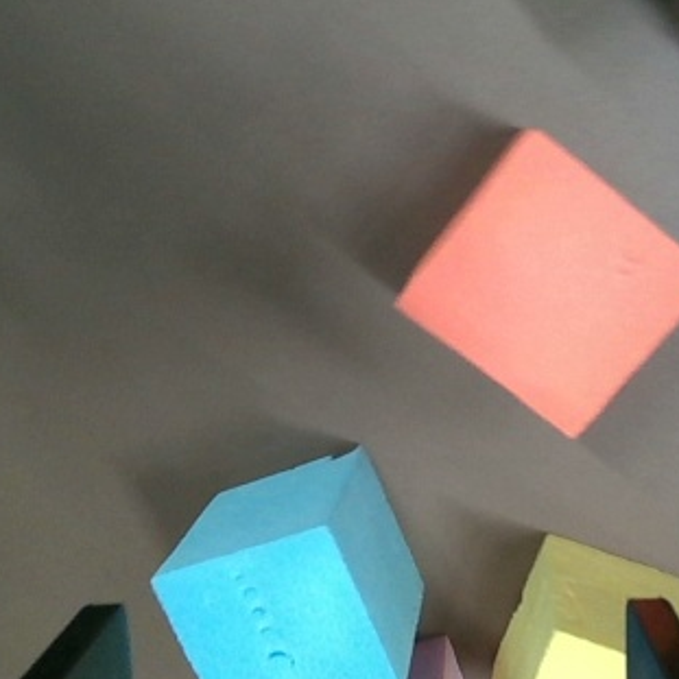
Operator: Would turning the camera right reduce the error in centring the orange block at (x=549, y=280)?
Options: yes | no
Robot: yes
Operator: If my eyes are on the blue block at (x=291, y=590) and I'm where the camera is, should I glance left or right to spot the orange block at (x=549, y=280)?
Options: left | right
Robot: right
